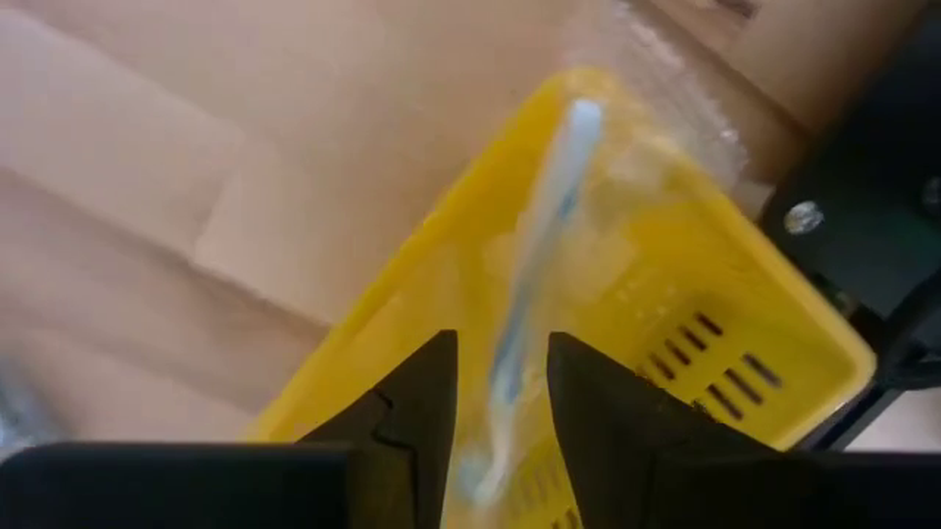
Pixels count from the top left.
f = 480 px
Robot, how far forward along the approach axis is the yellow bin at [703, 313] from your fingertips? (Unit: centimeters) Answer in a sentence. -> The remaining forward travel before the fingers are even with the yellow bin at [703, 313] is 3 cm.
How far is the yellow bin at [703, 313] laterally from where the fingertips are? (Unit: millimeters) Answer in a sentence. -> The side-to-side move that centers the gripper on the yellow bin at [703, 313] is 61 mm right.
